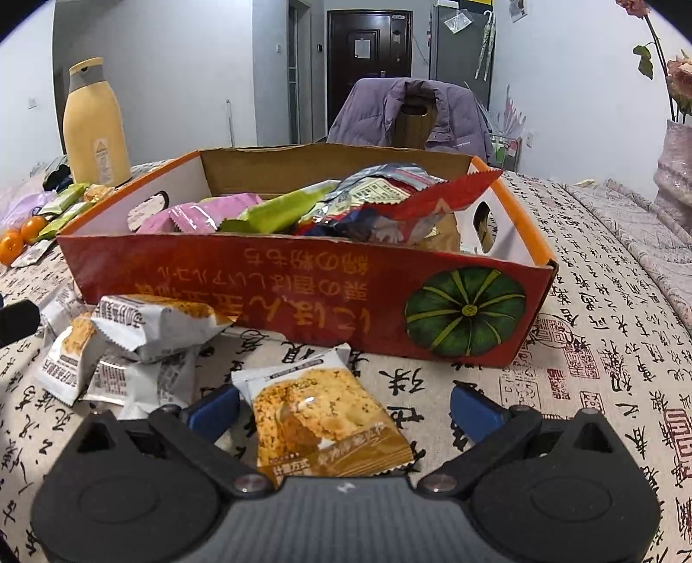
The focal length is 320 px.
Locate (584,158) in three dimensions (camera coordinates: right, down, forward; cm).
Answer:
(89.6, -58.1, 86.0)

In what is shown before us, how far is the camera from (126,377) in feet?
0.401

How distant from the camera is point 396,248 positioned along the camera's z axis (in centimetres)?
13.1

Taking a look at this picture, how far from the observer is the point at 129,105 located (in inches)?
86.74

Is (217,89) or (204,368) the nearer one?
(204,368)

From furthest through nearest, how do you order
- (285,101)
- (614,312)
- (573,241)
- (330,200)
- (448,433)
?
1. (285,101)
2. (573,241)
3. (614,312)
4. (330,200)
5. (448,433)

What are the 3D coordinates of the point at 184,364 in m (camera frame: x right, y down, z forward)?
(-0.082, 0.026, 0.147)

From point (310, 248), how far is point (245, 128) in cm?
286.8

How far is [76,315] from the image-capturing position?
18.3 centimetres

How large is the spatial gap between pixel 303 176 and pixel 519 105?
2.015m

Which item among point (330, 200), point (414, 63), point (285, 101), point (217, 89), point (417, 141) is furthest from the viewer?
point (414, 63)

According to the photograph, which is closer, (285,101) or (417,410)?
(417,410)

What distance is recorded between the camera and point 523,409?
83 mm

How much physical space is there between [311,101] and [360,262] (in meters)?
4.394

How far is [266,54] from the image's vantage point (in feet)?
6.989

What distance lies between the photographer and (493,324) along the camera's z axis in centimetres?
14.7

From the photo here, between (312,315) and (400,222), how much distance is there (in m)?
0.068

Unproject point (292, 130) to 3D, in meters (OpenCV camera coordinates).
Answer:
(-0.622, -2.054, 3.179)

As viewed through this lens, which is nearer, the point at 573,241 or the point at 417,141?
the point at 573,241

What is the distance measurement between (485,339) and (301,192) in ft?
0.531

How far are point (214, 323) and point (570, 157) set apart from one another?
4.700 ft

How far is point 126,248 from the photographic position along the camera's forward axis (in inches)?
6.12

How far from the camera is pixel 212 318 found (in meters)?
0.161
